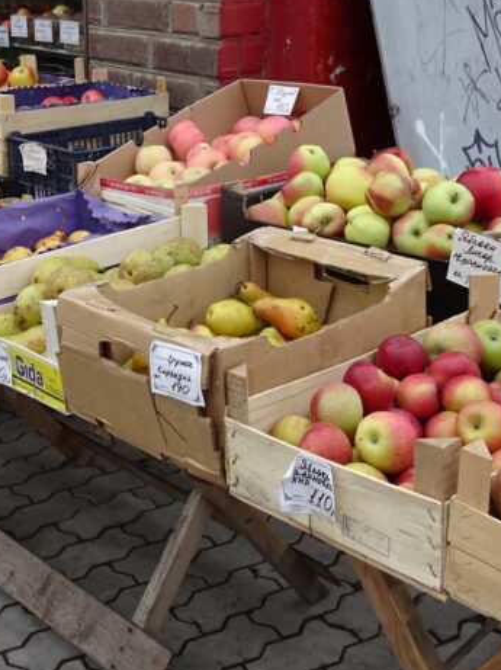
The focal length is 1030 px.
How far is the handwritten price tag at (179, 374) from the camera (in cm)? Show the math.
Edges: (152, 342), (204, 407)
Actual size ≈ 16.9 cm
Size in the image = √((204 - 152)² + (407 - 342)²) = 83 px
Distance from the camera = focal length × actual size / size in the image = 1030 × 16.9 / 83 = 209.7 cm
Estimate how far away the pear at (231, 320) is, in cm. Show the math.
Edges: (203, 320), (259, 320)
Actual size ≈ 13.8 cm
Size in the image = 259 - 203 = 56 px
Distance from the camera = focal length × actual size / size in the image = 1030 × 13.8 / 56 = 253.8 cm
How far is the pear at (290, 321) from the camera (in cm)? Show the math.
Edges: (265, 297), (311, 334)
Actual size ≈ 14.7 cm
Size in the image = √((311 - 265)² + (334 - 297)²) = 59 px
Distance from the camera = focal length × actual size / size in the image = 1030 × 14.7 / 59 = 256.6 cm
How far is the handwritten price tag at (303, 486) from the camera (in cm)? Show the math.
Edges: (306, 454), (306, 515)
Actual size ≈ 11.5 cm
Size in the image = 515 - 454 = 61 px
Distance from the camera = focal length × actual size / size in the image = 1030 × 11.5 / 61 = 194.2 cm
